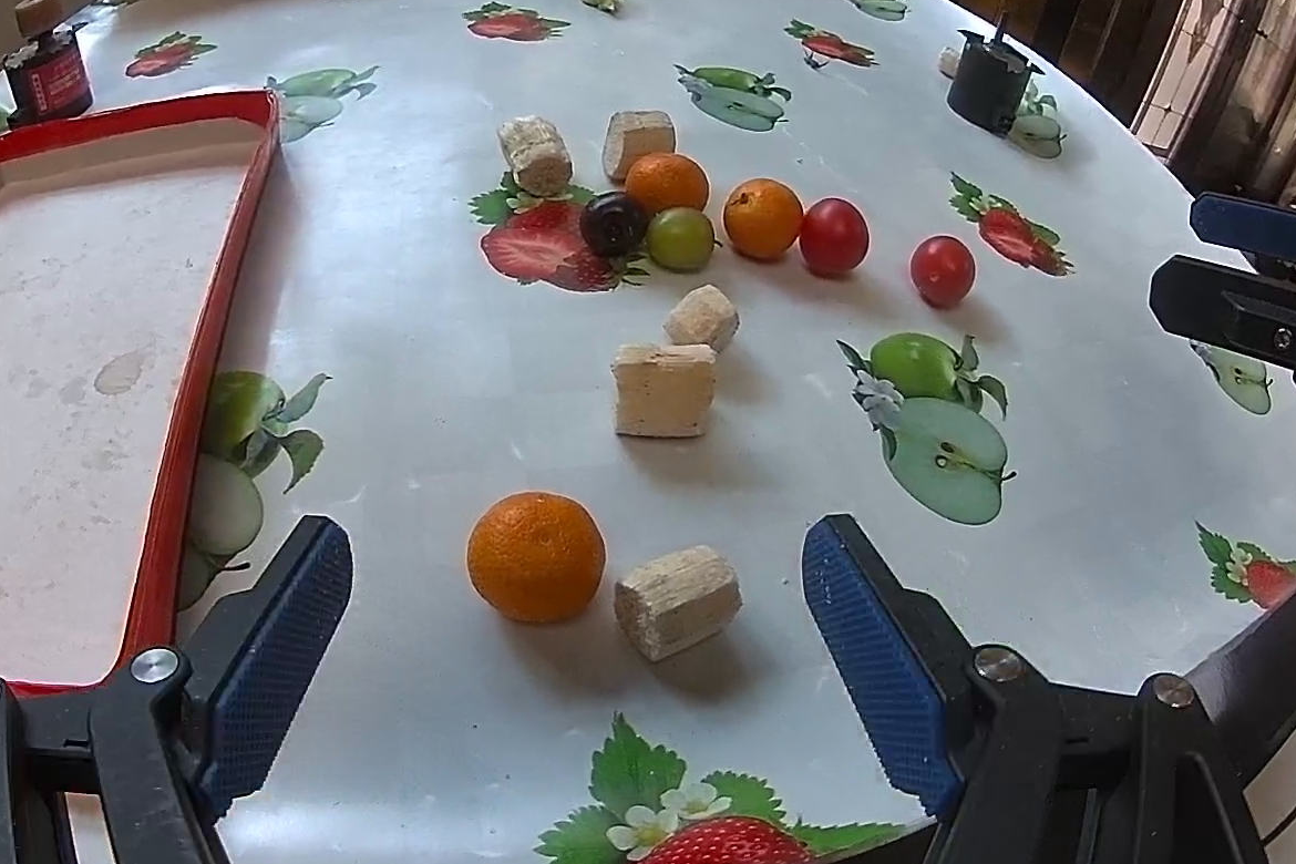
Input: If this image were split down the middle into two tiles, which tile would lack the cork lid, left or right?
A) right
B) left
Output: A) right
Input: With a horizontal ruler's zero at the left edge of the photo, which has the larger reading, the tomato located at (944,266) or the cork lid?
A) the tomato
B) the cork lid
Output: A) the tomato
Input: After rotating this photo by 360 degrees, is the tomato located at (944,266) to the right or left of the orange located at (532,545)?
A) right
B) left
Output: A) right
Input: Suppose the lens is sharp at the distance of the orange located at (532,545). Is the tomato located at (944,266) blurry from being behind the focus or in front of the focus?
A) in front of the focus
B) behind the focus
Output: B) behind the focus
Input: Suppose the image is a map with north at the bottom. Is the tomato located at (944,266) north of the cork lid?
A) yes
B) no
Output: A) yes
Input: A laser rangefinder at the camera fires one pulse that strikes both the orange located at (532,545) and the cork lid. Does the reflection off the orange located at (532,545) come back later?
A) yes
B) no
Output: B) no
